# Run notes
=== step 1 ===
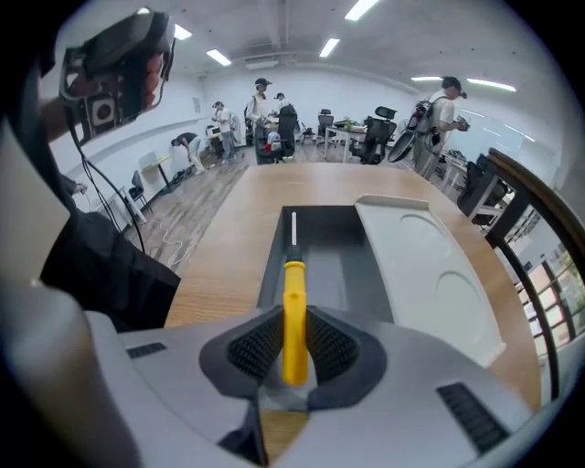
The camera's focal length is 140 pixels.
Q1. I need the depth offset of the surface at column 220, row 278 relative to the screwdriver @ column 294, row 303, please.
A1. The gap is 9.8 centimeters.

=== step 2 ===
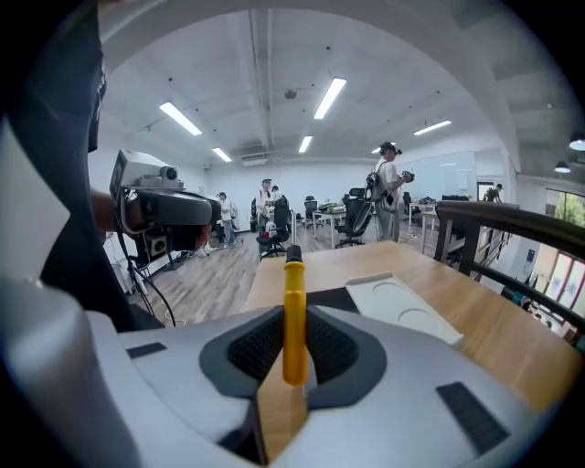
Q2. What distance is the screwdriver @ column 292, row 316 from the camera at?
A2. Close to 10.2 centimeters.

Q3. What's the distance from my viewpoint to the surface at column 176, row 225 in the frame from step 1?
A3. It's roughly 158.6 centimeters from the lens.

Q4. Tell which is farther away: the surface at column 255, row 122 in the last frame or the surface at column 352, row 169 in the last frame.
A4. I'd go with the surface at column 352, row 169 in the last frame.

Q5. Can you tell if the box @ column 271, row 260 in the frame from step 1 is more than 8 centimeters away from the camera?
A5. yes

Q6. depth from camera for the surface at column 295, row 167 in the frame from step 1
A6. Close to 51.8 centimeters.

